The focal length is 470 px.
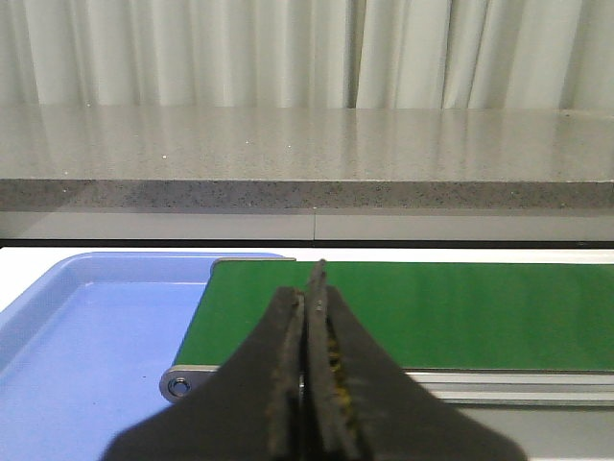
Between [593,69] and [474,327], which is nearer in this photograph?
[474,327]

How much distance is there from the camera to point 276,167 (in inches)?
26.01

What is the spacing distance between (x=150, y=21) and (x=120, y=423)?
1.013 metres

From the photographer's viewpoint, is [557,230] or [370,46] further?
[370,46]

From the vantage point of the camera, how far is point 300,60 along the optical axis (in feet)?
3.903

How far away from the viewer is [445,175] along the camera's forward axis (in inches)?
24.70

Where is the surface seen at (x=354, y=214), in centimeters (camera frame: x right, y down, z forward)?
(6.2, 0.7, 62.6)

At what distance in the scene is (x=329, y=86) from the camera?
3.976ft

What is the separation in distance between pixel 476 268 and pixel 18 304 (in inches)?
16.60

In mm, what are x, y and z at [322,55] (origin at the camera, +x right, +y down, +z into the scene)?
(38, -386, 1184)

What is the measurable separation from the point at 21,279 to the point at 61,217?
10.8 centimetres

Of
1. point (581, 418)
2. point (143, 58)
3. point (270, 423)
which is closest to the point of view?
point (270, 423)

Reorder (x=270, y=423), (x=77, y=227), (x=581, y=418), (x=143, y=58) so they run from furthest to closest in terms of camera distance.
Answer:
(x=143, y=58) → (x=77, y=227) → (x=581, y=418) → (x=270, y=423)

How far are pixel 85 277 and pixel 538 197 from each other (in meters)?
0.559

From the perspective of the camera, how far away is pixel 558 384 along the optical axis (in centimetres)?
30.6

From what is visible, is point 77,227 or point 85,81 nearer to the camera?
point 77,227

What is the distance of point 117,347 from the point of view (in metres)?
0.428

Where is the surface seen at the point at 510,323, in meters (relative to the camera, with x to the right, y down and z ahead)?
(0.152, 0.085, 0.355)

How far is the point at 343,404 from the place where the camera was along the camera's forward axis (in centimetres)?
7.0

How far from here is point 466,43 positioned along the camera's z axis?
116.0 centimetres

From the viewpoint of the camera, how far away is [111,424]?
1.130 ft

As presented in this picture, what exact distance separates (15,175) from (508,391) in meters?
0.609

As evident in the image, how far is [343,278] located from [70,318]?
0.277 m
